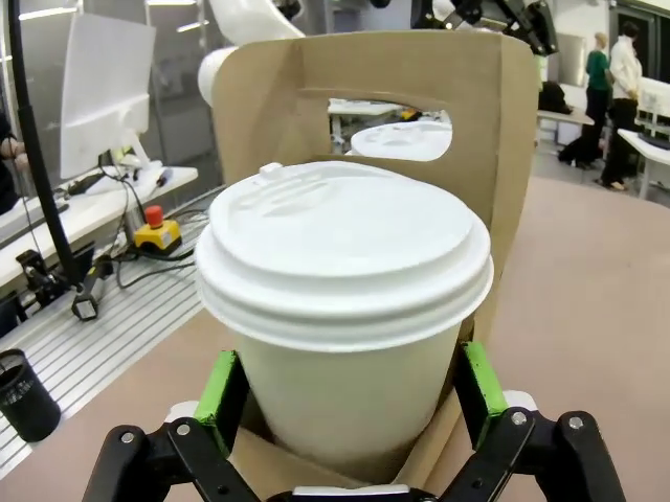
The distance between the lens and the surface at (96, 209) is 74.4 cm.
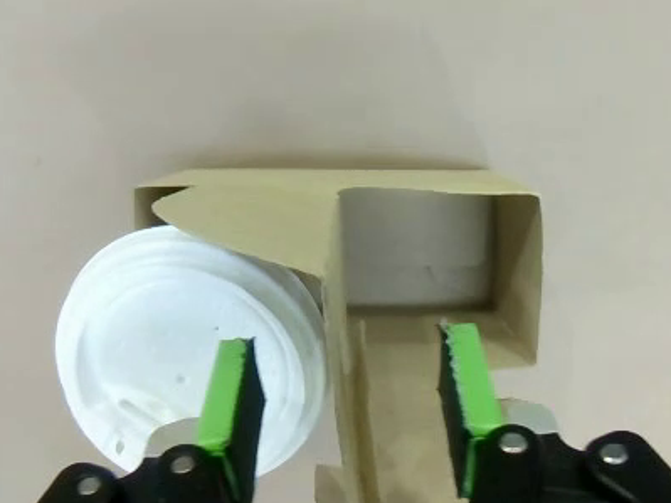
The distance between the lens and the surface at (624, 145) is 33.9 cm.
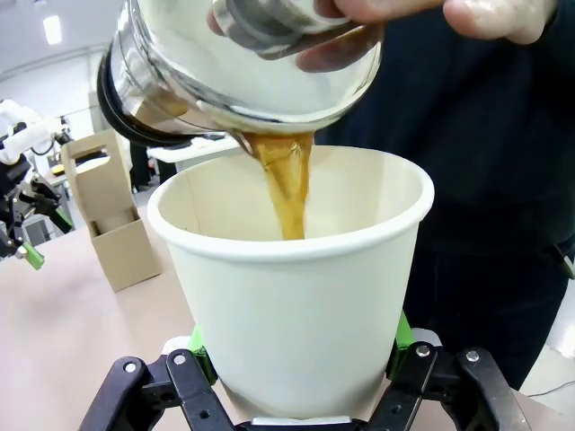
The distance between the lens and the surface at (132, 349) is 32.1 cm.
